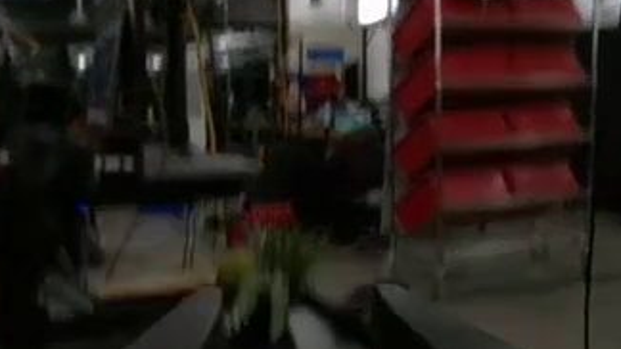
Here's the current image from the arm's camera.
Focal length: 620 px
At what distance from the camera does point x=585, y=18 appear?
About 3.8 m.

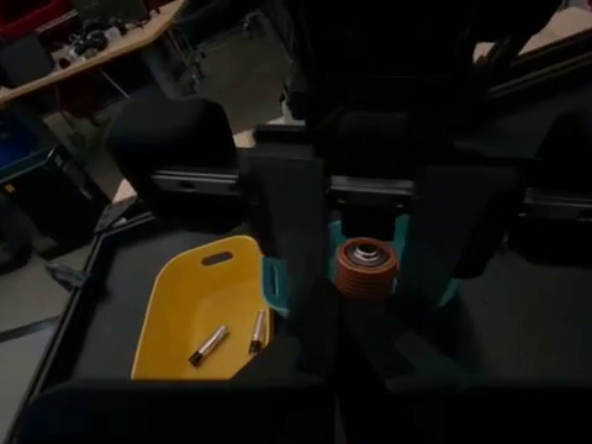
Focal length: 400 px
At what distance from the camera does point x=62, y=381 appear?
About 0.4 m.

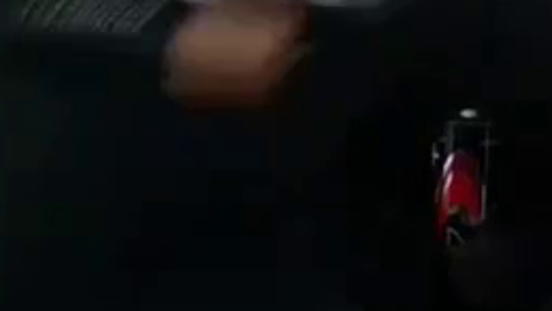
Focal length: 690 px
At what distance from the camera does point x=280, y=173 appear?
About 0.1 m.

